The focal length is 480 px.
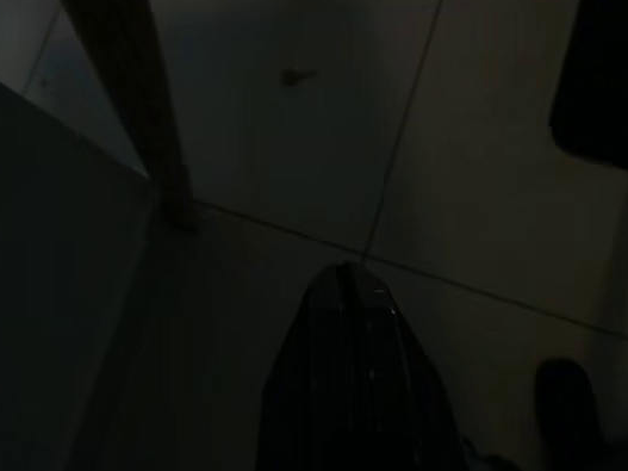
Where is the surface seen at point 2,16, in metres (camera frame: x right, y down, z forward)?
(-0.544, -0.383, 0.807)

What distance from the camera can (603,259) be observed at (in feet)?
2.204

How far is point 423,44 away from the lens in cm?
75.1

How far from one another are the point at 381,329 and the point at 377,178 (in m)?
0.647

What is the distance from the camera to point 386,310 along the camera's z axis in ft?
0.281

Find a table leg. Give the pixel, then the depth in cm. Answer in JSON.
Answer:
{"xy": [117, 67], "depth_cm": 31.9}

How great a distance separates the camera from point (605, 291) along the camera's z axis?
0.664 meters

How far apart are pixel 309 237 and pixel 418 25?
387mm

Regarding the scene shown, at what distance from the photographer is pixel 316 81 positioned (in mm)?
755

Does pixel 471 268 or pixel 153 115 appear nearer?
pixel 153 115

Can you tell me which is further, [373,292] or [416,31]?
[416,31]

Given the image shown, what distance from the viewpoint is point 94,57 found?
31.2 centimetres

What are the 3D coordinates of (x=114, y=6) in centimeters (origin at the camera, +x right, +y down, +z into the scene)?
(-11.5, -13.2, 26.8)

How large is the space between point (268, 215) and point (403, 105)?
267 millimetres

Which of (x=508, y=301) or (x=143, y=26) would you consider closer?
(x=143, y=26)

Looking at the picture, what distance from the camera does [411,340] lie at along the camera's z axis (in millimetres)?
81

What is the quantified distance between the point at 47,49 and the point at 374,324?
90.9 centimetres

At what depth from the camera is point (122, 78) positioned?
331mm
